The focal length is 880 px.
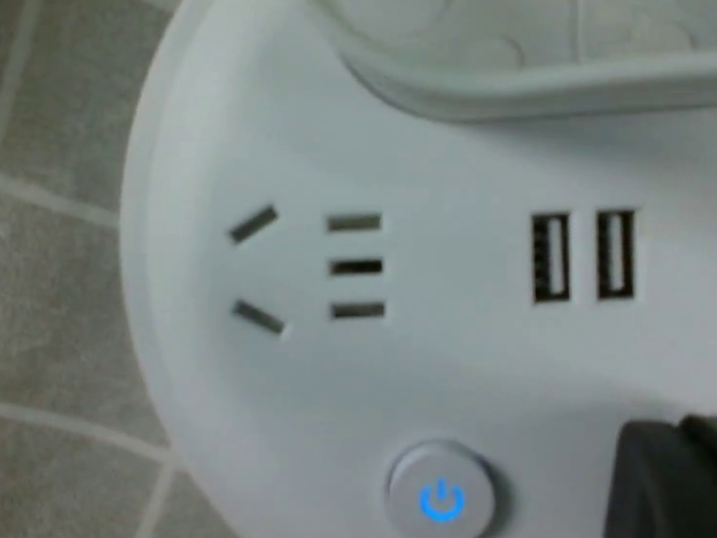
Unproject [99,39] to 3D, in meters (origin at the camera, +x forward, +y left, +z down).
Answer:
(0.148, 0.043, -0.039)

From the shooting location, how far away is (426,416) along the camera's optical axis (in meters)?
0.128

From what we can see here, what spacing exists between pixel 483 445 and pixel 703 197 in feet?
0.151

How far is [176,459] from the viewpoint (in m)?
0.163

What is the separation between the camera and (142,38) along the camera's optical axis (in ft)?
0.483

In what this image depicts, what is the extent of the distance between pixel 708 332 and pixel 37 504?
12.1 centimetres

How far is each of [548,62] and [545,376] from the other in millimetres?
43

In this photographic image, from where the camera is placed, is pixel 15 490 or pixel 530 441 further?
pixel 15 490

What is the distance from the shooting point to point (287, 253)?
12.5 cm

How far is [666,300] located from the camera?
12.2 cm

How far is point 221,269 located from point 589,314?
2.06 inches

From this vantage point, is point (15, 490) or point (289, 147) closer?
point (289, 147)

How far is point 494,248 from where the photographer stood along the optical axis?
12.3cm

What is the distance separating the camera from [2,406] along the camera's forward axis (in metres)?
0.161

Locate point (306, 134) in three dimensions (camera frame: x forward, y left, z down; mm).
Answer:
(122, 7, -19)

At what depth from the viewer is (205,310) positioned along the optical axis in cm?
12.8

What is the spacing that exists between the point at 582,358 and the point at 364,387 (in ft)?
0.102

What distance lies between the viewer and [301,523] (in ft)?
0.434

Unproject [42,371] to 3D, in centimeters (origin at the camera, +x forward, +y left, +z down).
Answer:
(16.0, 5.7, 1.8)

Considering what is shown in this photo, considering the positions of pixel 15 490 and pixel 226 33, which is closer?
pixel 226 33
